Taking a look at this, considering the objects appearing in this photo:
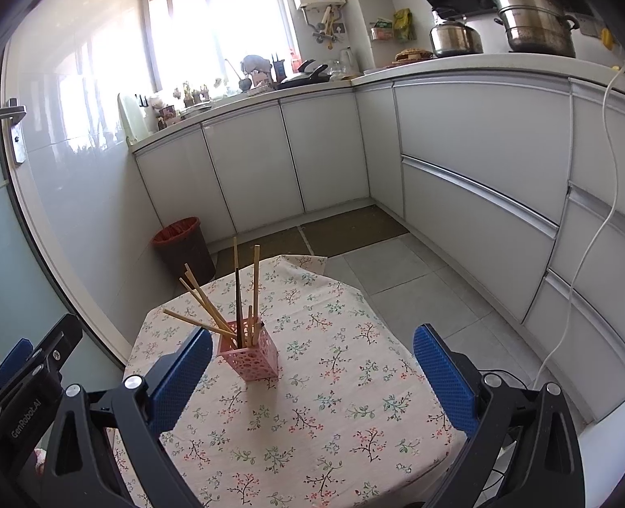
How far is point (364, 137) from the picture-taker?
121.2cm

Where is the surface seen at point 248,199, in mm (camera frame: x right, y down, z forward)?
(-340, -287, 1282)

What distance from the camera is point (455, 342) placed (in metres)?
0.636

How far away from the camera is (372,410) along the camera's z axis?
12.72 inches

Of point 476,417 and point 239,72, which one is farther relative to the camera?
point 239,72

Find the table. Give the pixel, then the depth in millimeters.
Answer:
(351, 418), 320 millimeters

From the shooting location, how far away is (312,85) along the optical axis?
1.037 m

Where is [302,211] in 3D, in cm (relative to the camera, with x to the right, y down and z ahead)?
(-5.6, -23.9, 139.8)

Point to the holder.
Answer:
(251, 355)

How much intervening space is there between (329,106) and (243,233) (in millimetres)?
835

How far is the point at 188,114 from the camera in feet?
4.311

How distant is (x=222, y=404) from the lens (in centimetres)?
37.3

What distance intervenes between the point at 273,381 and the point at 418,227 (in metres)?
0.881

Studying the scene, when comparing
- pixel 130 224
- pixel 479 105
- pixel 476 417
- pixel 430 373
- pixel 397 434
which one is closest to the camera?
pixel 476 417

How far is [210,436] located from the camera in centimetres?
31.7

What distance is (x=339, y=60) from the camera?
1.359m

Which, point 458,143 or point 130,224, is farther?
point 130,224

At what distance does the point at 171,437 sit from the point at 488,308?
0.962 meters

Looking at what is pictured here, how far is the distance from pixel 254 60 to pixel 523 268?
1638 mm
